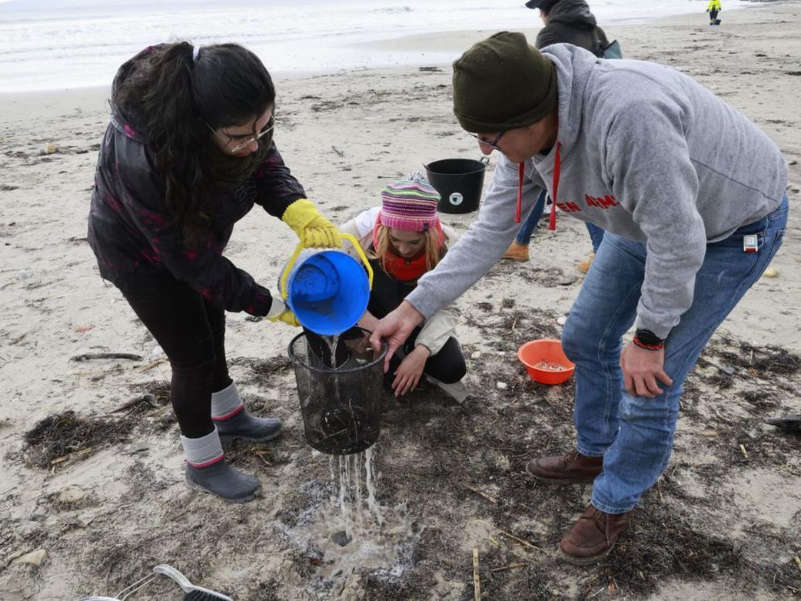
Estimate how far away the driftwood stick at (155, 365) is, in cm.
329.3
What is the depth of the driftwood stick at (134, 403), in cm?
299.4
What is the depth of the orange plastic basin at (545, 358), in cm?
315.0
